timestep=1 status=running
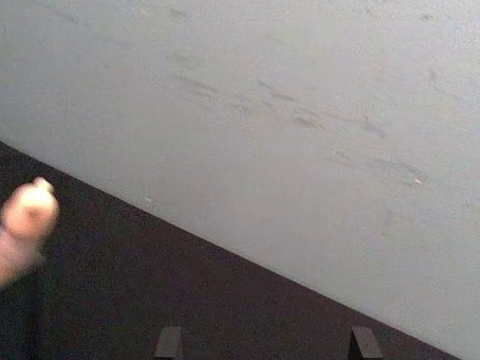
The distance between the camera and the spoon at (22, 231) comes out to 0.159 metres.
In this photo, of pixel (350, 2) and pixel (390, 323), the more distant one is pixel (390, 323).
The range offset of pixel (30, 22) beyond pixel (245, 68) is 0.069 metres.
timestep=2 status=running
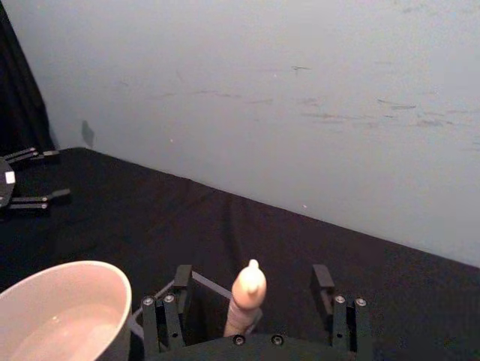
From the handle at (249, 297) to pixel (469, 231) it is 0.331 metres.
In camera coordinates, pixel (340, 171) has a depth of 0.408 metres.
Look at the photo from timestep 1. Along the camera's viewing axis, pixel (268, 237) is 0.454 metres out.
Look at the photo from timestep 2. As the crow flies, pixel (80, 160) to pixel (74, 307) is 0.536 metres.
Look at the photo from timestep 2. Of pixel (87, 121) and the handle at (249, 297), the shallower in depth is the handle at (249, 297).
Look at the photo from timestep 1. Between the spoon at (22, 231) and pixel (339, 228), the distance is 0.324 metres.
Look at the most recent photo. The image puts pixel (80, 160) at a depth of 0.744 metres.
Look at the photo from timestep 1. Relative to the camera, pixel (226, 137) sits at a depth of 0.440 metres.
